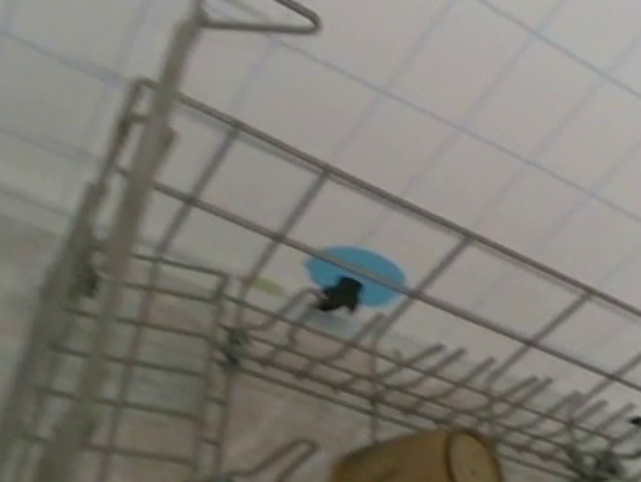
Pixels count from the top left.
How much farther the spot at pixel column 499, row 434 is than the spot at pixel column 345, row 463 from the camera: 21.2 centimetres.
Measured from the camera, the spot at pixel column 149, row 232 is 59.3 centimetres away.
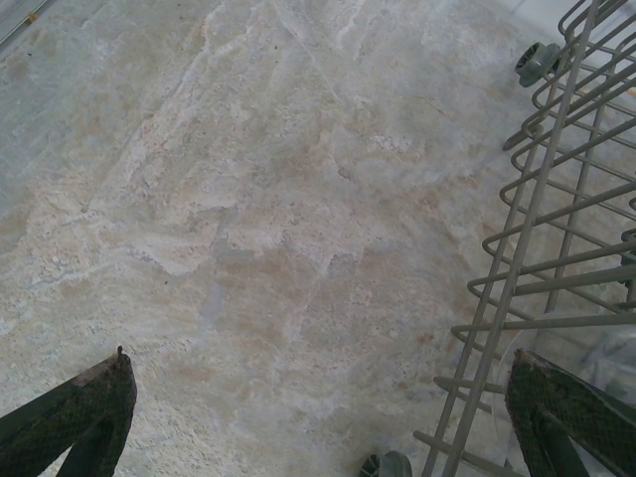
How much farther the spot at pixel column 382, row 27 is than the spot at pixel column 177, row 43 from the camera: 5.3 centimetres.
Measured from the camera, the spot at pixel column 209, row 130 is 25.0 centimetres away.
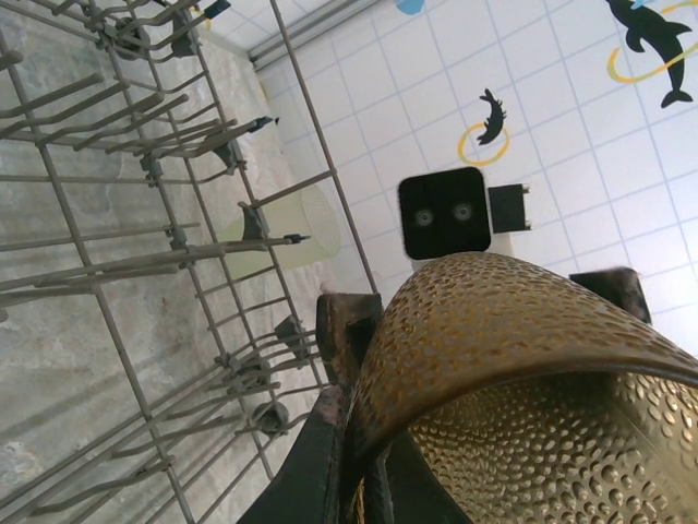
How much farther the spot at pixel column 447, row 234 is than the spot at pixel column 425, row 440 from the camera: 7.9 centimetres.
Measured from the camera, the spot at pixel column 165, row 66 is 47.0 centimetres away.
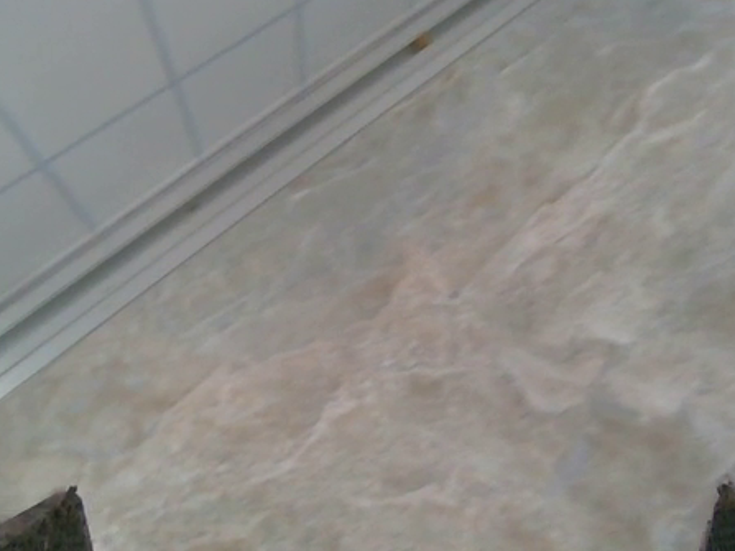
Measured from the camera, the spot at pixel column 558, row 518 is 26.3 centimetres away.
